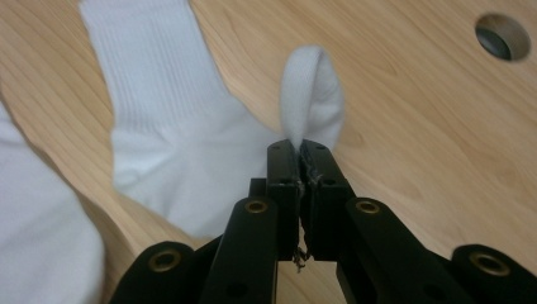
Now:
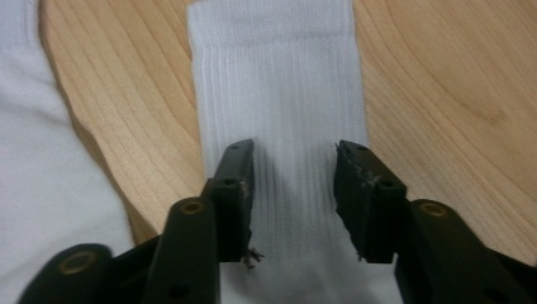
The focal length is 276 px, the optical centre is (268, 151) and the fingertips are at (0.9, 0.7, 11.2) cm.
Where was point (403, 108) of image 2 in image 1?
[259, 102]
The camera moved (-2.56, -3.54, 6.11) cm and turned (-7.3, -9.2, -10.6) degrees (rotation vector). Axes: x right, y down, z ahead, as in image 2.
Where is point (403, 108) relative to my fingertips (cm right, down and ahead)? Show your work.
Same point in image 1: (259, 102)
Lens distortion: small
Corrected for the turn = (259, 102) rotated by (7.3, 9.2, 10.6) degrees = (317, 67)
Parallax in x = 317 − 403 = -86 px
Pixels from centre = 317 − 268 = 49 px
Depth = (focal length × move right − pixels from centre × move ahead) / parallax = (276 × (-2.56) − 49 × 6.11) / (-86) = (-706.56 − 299.39) / (-86) = -1005.95 / (-86) = 11.7 cm
Right of the camera = (x − centre x) × depth / focal length = (403 − 268) × 11.7 / 276 = 5.7 cm
Down from the camera = (y − centre y) × depth / focal length = (108 − 151) × 11.7 / 276 = -1.8 cm
Offset = (right, down, depth) − fingertips = (5.7, -1.8, 11.7) − (0.9, 0.7, 11.2) = (4.8, -2.5, 0.5) cm
Between the fingers? no
